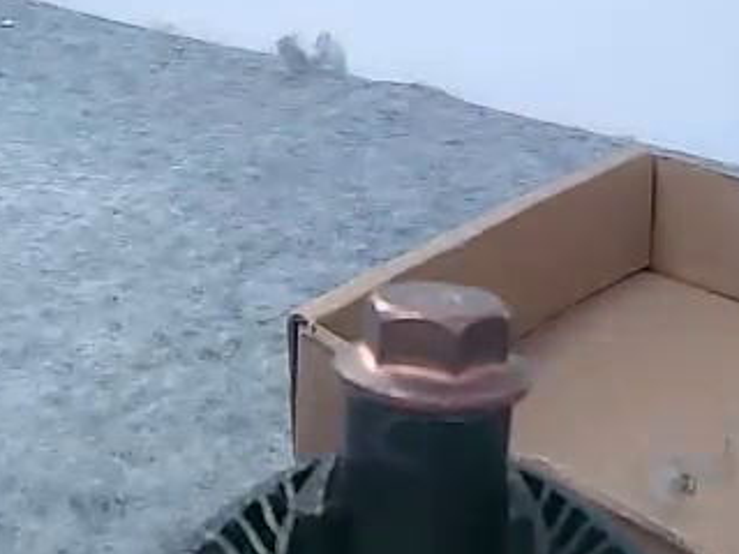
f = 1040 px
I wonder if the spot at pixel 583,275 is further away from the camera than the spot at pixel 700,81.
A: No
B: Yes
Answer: A
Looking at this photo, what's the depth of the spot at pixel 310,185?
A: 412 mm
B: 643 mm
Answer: A
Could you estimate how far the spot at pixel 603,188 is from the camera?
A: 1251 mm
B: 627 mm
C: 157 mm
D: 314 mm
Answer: D
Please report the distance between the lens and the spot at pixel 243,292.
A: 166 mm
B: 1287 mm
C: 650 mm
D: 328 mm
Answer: D
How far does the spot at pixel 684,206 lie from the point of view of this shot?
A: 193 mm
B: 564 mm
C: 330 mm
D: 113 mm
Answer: C
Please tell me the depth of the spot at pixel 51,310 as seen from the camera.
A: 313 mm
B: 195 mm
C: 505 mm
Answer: A
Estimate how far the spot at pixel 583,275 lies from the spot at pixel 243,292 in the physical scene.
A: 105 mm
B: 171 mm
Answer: A
